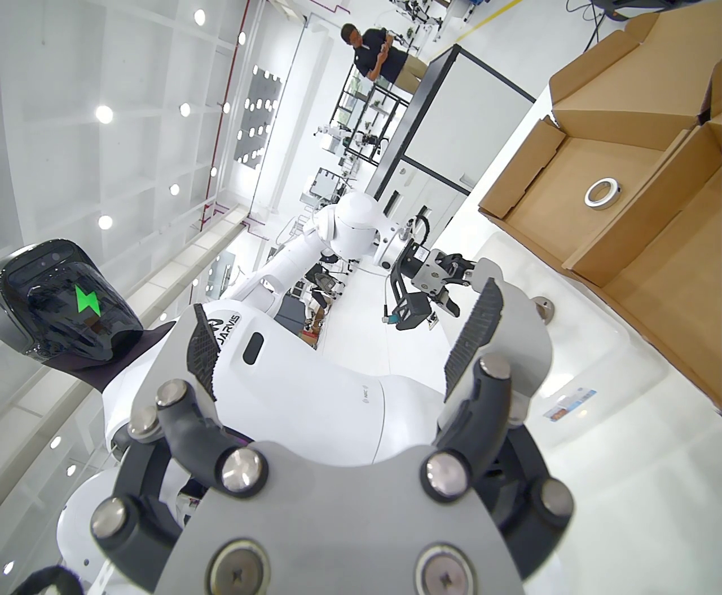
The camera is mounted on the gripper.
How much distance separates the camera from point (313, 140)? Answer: 615 cm
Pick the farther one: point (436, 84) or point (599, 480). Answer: Point (436, 84)
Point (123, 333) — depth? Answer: 47 cm
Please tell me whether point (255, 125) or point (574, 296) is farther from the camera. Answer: Point (255, 125)
